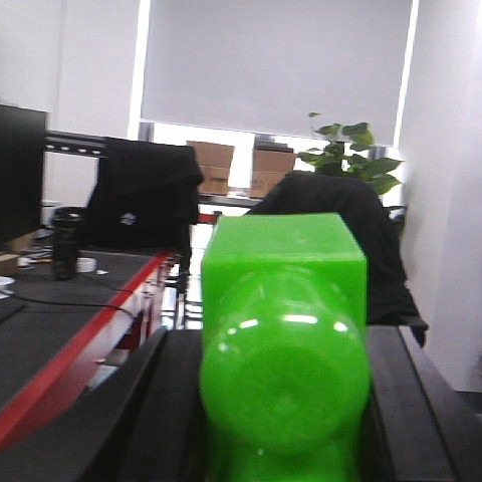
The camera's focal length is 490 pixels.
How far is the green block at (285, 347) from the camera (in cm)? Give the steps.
Physical span ≈ 2.9 cm
Endpoints: (202, 347), (366, 347)
Apparent span = 366 − 202 = 164 px
Depth = focal length × physical span ÷ apparent span = 490 × 2.9 ÷ 164 = 8.7 cm
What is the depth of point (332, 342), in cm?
8.2
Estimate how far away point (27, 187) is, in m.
1.183
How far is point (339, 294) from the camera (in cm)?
9.2
